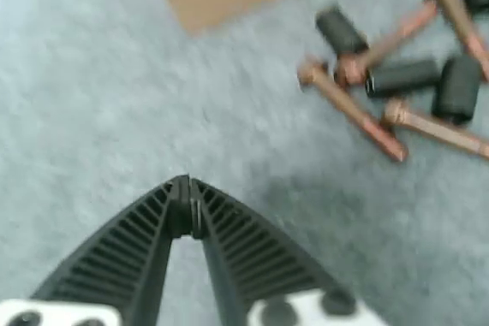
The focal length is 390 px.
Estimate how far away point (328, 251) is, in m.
0.188
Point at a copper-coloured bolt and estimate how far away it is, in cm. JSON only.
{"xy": [353, 68], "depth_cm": 21.3}
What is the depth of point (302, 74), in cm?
22.5
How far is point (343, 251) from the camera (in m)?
0.186
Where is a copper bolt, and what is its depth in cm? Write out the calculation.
Location: (311, 73)
Opposite edges: (302, 65), (398, 161)
Size in the image = √((398 − 302)² + (161 − 65)²) = 136 px
Physical size ≈ 7.3 cm
Distance = focal length × physical size ÷ size in the image = 390 × 7.3 ÷ 136 = 20.9 cm
